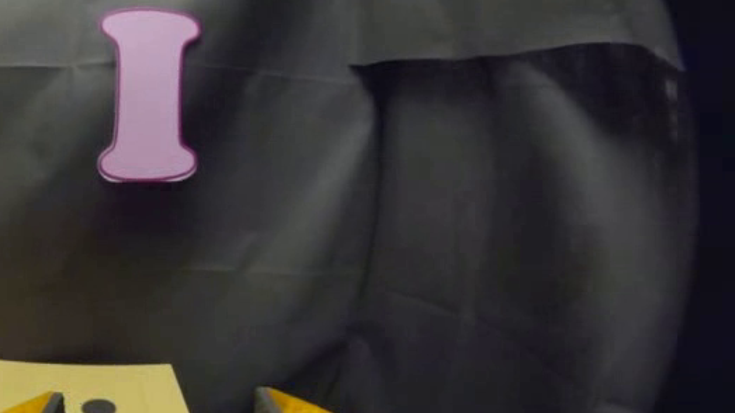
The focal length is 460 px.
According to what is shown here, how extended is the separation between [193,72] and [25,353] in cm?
67.1

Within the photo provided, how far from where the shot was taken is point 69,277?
0.661 metres

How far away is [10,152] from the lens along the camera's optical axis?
1.923 feet

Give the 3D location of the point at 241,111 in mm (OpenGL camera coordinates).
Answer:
(-219, 196, -799)

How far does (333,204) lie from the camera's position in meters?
0.910

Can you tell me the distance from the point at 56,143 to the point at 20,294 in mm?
316

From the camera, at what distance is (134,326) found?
733 mm

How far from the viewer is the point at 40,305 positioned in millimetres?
637

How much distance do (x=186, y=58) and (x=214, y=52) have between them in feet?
0.178

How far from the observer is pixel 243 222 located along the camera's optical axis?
82.4 centimetres

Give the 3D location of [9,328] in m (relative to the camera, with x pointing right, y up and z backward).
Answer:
(-0.613, -0.251, -0.607)

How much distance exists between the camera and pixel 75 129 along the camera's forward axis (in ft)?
2.077

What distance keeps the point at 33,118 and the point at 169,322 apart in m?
0.489

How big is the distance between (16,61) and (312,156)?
58.1 centimetres

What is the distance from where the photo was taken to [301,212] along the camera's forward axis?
2.898 ft

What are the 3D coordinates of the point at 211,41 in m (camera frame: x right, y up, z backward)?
(-0.253, 0.342, -0.753)

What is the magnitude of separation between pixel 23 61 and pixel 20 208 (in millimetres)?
298

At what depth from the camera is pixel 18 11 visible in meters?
0.562
